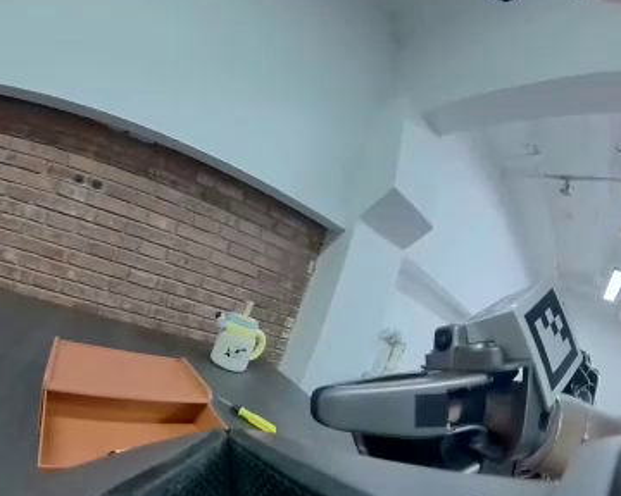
- closest to cam between the point at (406, 341) and the point at (56, 319)?
- the point at (56, 319)
- need distance the point at (97, 443) to the point at (282, 126)
Give it in mm. Roughly is fine. Write numbers in words.
- one thousand one hundred sixty-eight millimetres
- From this vantage point, how far off is the point at (14, 300) (mm)? Roughly is fine. Write numbers in words.
- four hundred one millimetres
- What is the direct line distance between the point at (14, 300) and the point at (302, 331) (mm)? Roughly is fine. Write numbers in words.
- one thousand one hundred sixty-two millimetres
